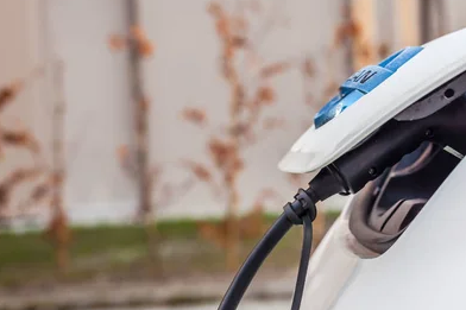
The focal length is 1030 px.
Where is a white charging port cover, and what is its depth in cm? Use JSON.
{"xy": [409, 88], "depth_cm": 84.6}
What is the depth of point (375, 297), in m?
0.896
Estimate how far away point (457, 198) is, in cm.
87.4
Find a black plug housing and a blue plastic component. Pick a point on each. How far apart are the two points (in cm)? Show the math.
Black plug housing: pixel (400, 144), depth ~ 88.9 cm
Blue plastic component: pixel (363, 84), depth ~ 90.1 cm
Gap across the image ~ 6.1 cm
Depth gap = 90.1 - 88.9 = 1.2 cm
Straight-line distance = sqrt(gap across the image**2 + depth gap**2) = sqrt(6.1**2 + 1.2**2) = 6.2 cm
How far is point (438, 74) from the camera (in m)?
0.842
